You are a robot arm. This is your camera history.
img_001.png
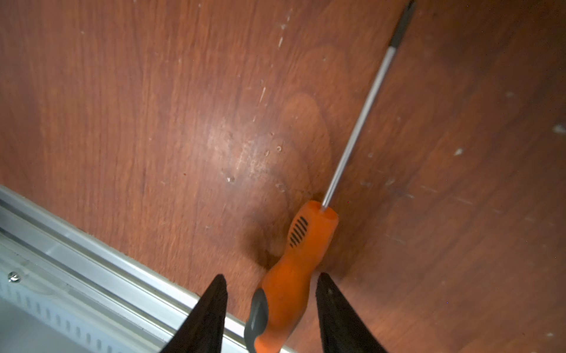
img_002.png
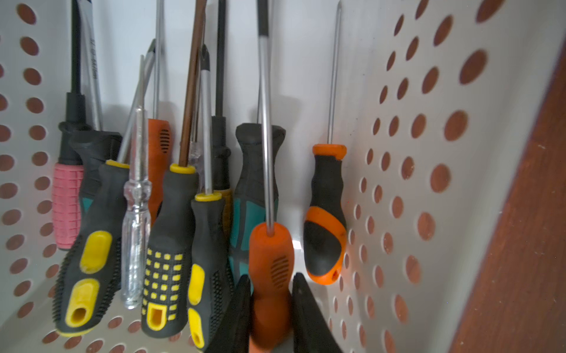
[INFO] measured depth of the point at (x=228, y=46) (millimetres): 122
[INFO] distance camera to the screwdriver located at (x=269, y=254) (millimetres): 73
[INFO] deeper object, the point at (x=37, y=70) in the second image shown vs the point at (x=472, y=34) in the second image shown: point at (x=37, y=70) in the second image shown
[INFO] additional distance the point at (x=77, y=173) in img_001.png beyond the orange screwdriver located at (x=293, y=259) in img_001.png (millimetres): 35
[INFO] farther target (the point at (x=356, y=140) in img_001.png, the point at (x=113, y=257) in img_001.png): point at (x=113, y=257) in img_001.png
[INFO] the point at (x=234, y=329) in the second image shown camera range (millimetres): 63
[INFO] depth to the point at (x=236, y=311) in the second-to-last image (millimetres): 129
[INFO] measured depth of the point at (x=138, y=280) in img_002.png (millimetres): 113
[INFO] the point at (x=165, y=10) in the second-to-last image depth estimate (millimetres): 83
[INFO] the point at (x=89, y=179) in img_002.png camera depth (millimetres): 121
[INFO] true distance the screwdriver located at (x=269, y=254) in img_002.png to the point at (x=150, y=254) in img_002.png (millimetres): 75
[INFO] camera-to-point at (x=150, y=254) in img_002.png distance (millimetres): 108
